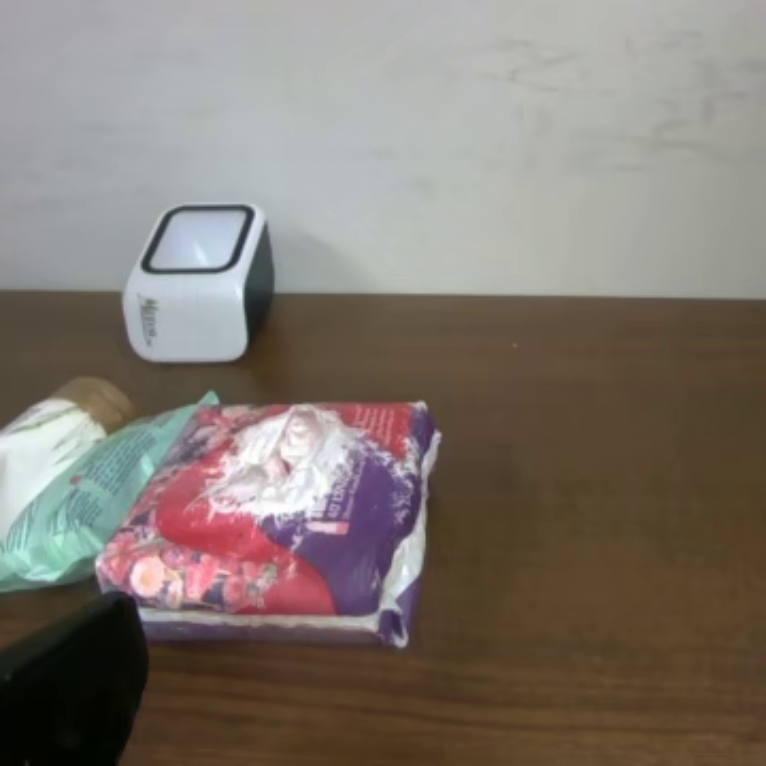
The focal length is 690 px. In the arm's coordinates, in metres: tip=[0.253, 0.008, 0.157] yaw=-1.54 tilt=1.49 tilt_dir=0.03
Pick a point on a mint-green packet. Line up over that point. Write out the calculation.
Mint-green packet: at (67, 524)
Where the gripper would land: below the image
Gap right in the image ≈ -0.186 m
Gap up in the image ≈ 0.163 m
Image right, in the arm's axes = (cos(yaw), sin(yaw)) = (cos(-1.54), sin(-1.54)) = (0.031, -1.000)
Image up, in the arm's axes = (-sin(yaw), cos(yaw)) = (1.000, 0.031)
Move = gap right × image right + gap up × image up = -0.186 × (0.031, -1.000) + 0.163 × (1.000, 0.031) = (0.157, 0.191) m
Target = tip + move = (0.253, 0.008) + (0.157, 0.191) = (0.410, 0.199) m
Length of the move = √(0.157² + 0.191²) = 0.247 m
Already lined up (within 0.02 m)? 0.247 ≥ 0.02, so no
